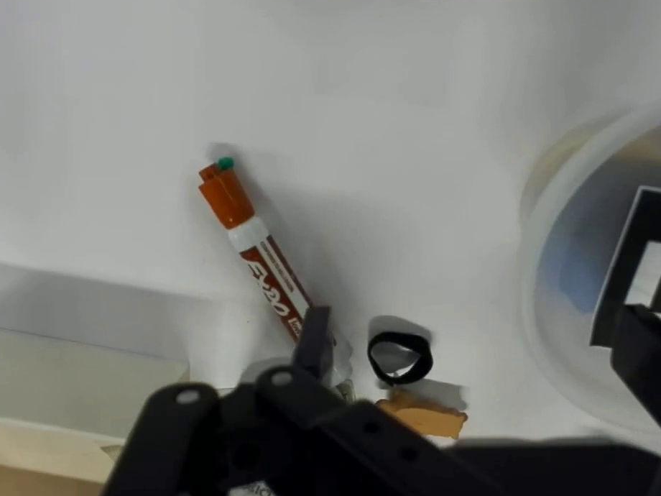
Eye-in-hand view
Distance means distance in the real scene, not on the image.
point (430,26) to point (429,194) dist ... 0.073 m
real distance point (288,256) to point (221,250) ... 0.034 m
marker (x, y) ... (266,267)
